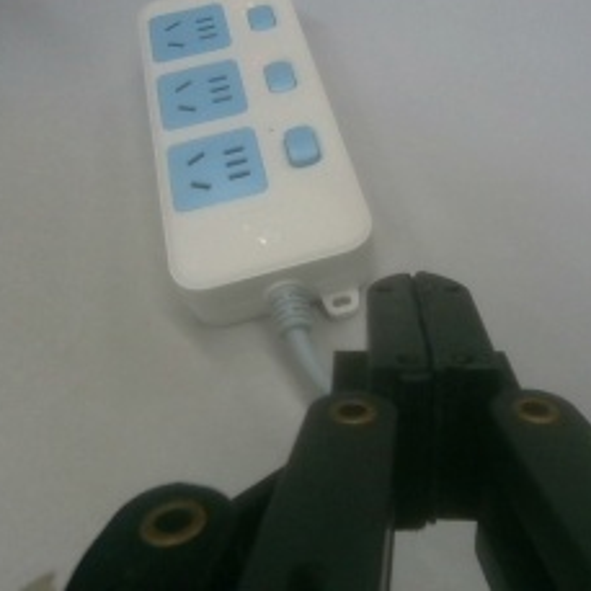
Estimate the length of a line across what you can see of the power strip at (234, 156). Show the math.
Actual span ≈ 6.9 cm
Endpoints: (157, 168), (341, 141)
Apparent span = √((341 - 157)² + (168 - 141)²) = 186 px
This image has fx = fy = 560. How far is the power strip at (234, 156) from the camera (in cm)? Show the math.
Depth = focal length × actual span / apparent span = 560 × 6.9 / 186 = 20.8 cm
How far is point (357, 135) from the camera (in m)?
0.252
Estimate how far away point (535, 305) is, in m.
0.206
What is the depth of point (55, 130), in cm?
26.3
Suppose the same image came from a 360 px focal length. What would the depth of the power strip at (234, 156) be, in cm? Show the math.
Depth = focal length × actual span / apparent span = 360 × 6.9 / 186 = 13.4 cm
